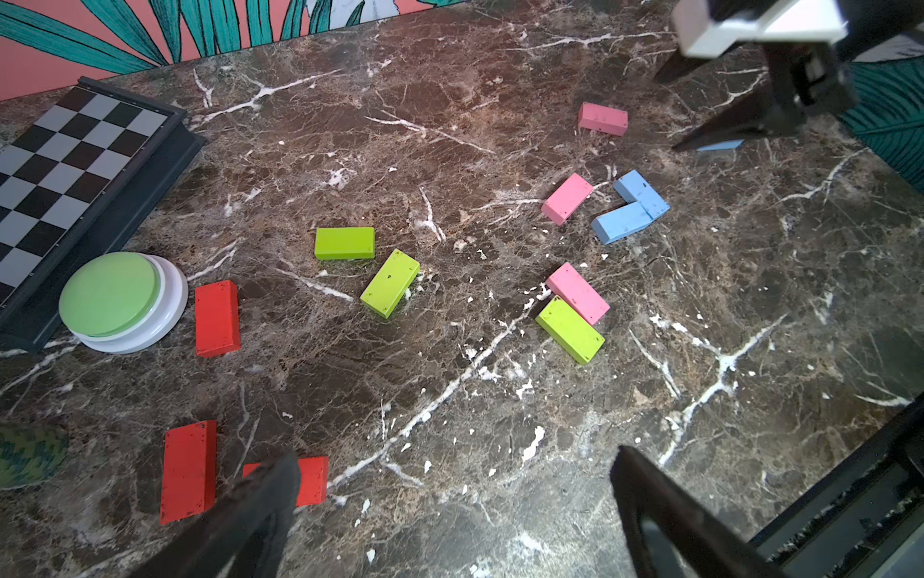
On a centred gripper, which side is a bumper pad against the red block seen at 187,484 least needed, left or right?
Right

Relative to the round green-topped button seen at 110,292, is a leftward gripper move in the camera view a move toward or away from it?
Toward

If the wrist rolled 180 degrees so the camera is upside down, would the paired lime green block seen at 559,320 show up to the right or left of the round green-topped button seen at 110,292?
Left

Printing this photo line by line beginning at the top, would the paired lime green block seen at 559,320 start printing earlier than the red block seen at 187,484?
Yes

Were the paired pink block seen at 566,282 and the red block seen at 187,484 swapped, would the camera then see the red block seen at 187,484 to the left or right of the paired pink block seen at 566,282?
Right

